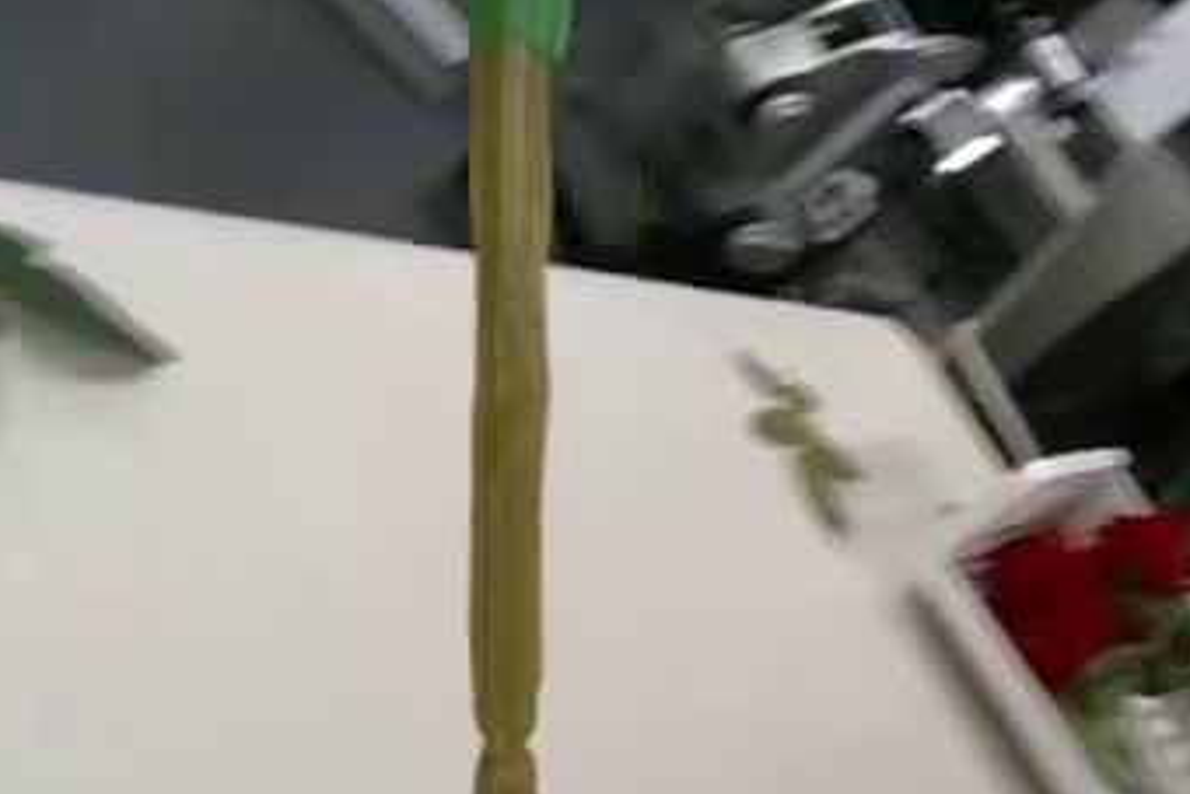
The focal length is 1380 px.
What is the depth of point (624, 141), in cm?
282.1
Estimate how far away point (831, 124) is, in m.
2.346
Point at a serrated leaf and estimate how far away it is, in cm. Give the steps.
Pixel: (54, 302)
Edge pixels: (14, 277), (157, 366)
Apparent span = √((157 - 14)² + (366 - 277)²) = 168 px
Actual span ≈ 6.2 cm
Depth = focal length × actual span / apparent span = 1380 × 6.2 / 168 = 50.9 cm
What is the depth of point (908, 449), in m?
1.103
